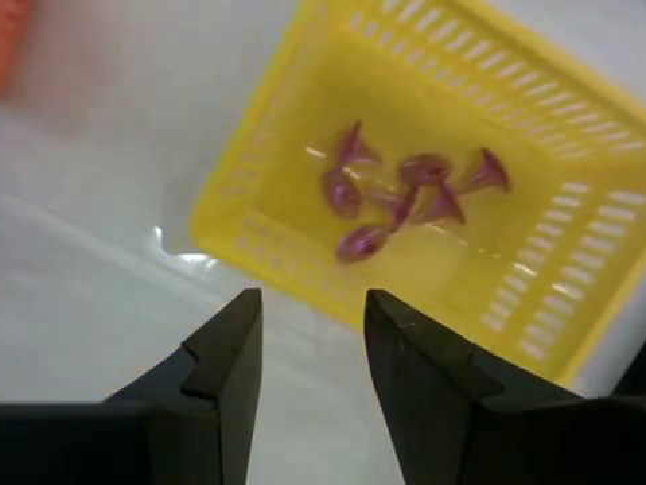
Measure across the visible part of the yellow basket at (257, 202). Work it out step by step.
True size ≈ 15.0 cm
Edge pixels: (261, 83), (632, 277)
Apparent size = √((632 − 261)² + (277 − 83)²) = 419 px
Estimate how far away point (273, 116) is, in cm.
16.9
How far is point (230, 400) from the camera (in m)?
0.065
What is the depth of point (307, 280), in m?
0.166
